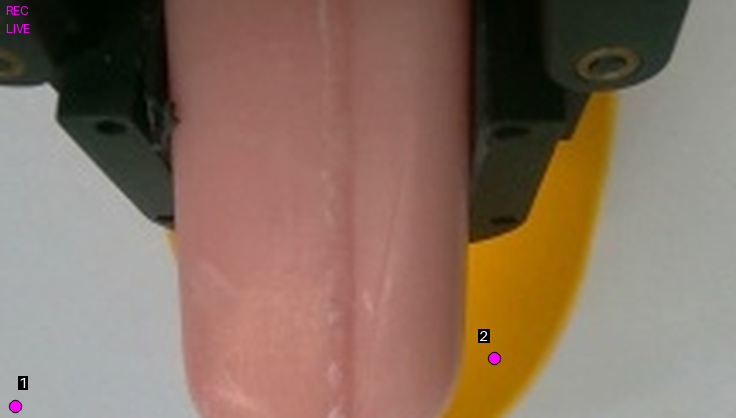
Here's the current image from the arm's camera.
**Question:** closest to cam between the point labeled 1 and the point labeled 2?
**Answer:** the point labeled 2

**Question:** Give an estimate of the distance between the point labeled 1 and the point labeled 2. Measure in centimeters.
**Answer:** 14.3 cm

